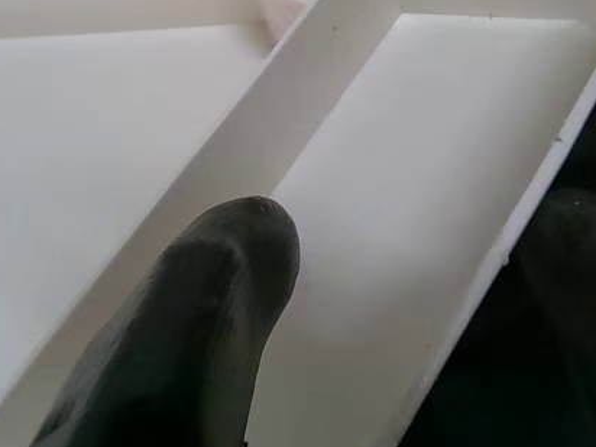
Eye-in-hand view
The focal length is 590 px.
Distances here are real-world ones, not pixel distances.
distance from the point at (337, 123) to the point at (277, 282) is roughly 7.3 centimeters
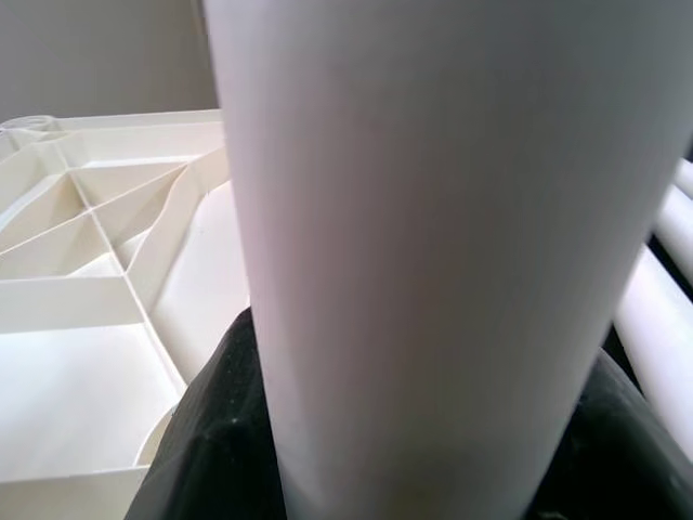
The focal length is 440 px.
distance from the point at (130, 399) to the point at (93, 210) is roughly 15.6 centimeters
